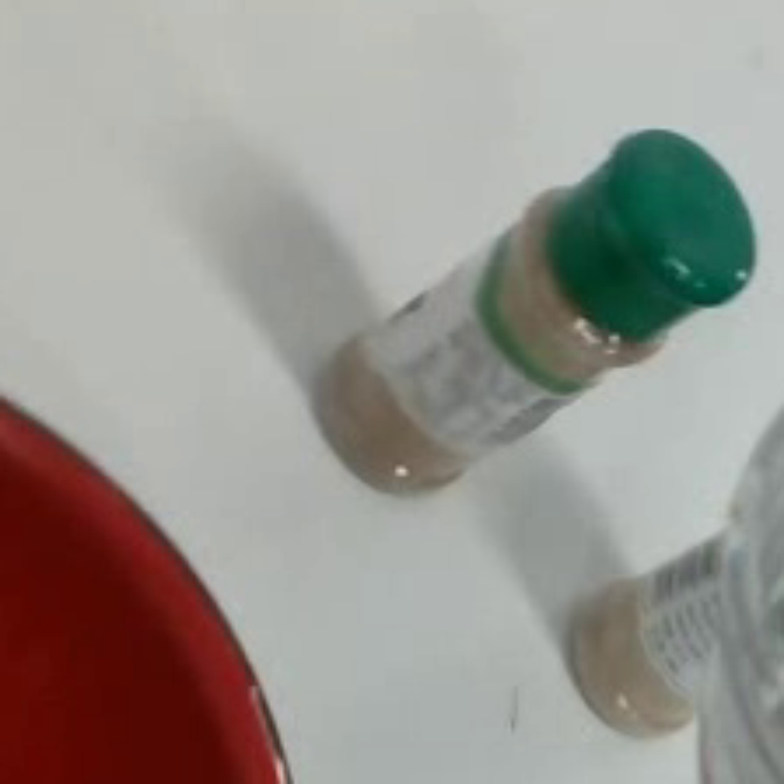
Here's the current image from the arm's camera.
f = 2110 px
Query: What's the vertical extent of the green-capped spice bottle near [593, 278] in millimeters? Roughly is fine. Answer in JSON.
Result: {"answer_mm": 101}
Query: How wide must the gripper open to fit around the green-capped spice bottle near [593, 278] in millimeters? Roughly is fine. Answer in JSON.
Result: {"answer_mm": 33}
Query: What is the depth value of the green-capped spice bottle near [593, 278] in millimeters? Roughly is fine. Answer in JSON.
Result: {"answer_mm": 400}
